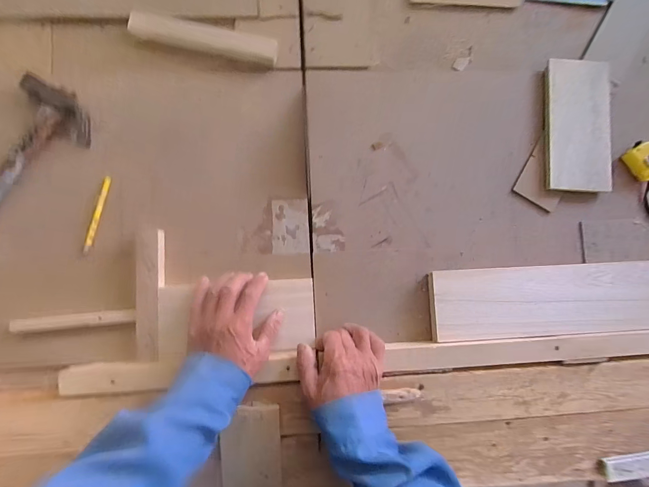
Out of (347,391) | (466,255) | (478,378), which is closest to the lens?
(347,391)

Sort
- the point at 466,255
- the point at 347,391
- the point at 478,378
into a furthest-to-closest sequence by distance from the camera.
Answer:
the point at 466,255 → the point at 478,378 → the point at 347,391

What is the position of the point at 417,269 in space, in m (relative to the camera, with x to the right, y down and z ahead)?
(0.142, 0.039, 0.497)

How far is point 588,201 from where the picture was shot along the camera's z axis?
501 mm

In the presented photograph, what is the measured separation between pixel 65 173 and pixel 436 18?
615mm

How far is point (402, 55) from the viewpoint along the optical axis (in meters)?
0.515

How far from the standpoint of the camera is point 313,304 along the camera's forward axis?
47.8 cm

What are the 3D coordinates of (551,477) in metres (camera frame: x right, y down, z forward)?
(0.325, 0.335, 0.466)

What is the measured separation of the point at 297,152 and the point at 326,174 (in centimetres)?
5.5

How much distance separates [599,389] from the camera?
45.2cm

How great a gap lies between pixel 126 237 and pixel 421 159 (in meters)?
0.460

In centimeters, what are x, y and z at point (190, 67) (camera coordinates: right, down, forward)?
(-20.4, -26.7, 49.4)

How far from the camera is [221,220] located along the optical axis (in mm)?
494

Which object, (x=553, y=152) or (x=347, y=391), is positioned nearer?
(x=347, y=391)

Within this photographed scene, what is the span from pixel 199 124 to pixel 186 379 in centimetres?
36.2

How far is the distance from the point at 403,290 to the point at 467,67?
365 millimetres

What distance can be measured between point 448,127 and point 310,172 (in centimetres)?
22.5

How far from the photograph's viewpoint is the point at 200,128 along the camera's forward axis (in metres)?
0.497

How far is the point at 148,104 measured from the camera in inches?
19.11

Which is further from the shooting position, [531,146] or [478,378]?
[531,146]

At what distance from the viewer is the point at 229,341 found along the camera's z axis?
0.397 m

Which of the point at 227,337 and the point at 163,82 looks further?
the point at 163,82

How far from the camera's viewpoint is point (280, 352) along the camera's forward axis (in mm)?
443
